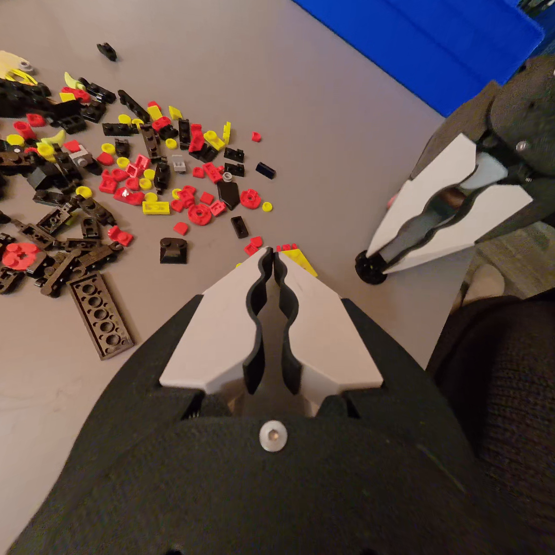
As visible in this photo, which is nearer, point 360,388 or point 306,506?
point 306,506

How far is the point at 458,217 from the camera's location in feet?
0.566

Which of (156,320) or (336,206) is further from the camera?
(336,206)

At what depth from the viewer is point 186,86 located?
202mm

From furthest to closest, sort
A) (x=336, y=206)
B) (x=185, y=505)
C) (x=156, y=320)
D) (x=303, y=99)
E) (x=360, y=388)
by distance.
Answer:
1. (x=303, y=99)
2. (x=336, y=206)
3. (x=156, y=320)
4. (x=360, y=388)
5. (x=185, y=505)

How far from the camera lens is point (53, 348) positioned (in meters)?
0.122

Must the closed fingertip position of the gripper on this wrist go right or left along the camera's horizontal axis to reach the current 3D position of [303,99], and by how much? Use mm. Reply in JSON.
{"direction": "right", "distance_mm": 28}

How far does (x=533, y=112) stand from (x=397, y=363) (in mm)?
191

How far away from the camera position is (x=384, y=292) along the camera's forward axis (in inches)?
7.96

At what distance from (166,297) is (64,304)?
5.1 cm

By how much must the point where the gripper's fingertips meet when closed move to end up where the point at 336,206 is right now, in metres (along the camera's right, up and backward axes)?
(0.054, 0.051, -0.062)

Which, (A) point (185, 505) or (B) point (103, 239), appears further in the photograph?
(B) point (103, 239)

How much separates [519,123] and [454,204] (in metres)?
0.078

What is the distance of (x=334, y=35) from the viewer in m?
0.303

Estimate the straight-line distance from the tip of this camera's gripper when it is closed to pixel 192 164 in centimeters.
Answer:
10.3

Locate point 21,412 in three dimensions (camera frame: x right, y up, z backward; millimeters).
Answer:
(-122, -64, -111)

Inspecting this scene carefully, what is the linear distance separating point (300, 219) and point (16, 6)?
265mm

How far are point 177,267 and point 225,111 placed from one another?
0.152m

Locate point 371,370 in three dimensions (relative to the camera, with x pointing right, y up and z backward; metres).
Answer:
(0.027, -0.027, -0.068)

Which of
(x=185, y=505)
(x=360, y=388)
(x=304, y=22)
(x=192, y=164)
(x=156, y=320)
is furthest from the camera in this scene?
(x=304, y=22)

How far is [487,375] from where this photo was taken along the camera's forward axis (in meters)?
0.174

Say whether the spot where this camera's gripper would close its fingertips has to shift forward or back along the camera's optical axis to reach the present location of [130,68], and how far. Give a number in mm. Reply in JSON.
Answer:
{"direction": "forward", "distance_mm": 37}

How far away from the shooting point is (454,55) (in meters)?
0.273

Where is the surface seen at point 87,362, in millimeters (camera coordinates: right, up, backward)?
(-102, -45, -125)

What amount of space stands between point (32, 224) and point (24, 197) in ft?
0.074

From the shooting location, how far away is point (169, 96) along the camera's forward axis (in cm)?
19.4

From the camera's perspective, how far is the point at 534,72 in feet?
0.462
